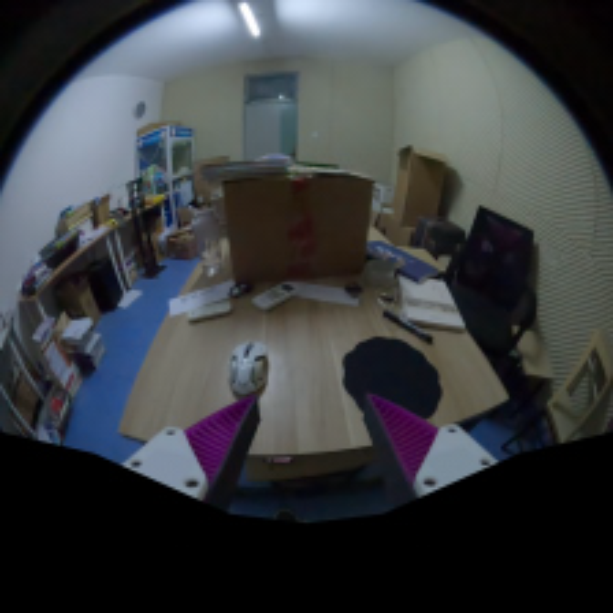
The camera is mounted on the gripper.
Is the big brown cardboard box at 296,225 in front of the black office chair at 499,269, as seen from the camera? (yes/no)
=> yes
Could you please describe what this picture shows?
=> A fisheye view of a cluttered office, with two gripper fingers reaching towards a wooden desk that holds a computer mouse, a cardboard box, papers and other items.
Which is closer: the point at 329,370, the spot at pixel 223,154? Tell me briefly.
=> The point at 329,370 is nearer the lens.
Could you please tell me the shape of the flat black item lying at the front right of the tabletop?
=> Roughly round
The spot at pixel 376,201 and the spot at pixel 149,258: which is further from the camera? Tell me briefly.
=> Looks like the spot at pixel 376,201.
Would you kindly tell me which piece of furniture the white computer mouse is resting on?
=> The wooden desk
